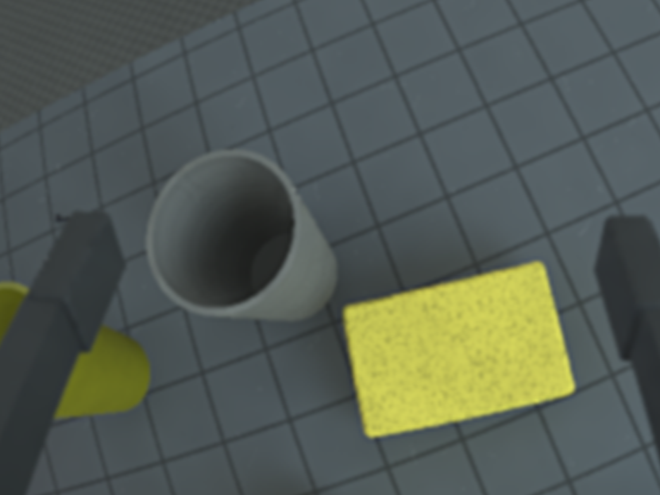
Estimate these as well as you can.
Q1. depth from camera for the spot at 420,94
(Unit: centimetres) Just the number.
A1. 39.2

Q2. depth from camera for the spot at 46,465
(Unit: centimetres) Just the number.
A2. 40.4

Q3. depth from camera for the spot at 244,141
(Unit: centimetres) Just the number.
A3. 41.8

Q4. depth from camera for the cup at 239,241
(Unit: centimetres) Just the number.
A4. 37.3

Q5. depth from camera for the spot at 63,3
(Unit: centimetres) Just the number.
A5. 164.1

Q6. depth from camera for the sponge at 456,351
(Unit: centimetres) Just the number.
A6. 32.1

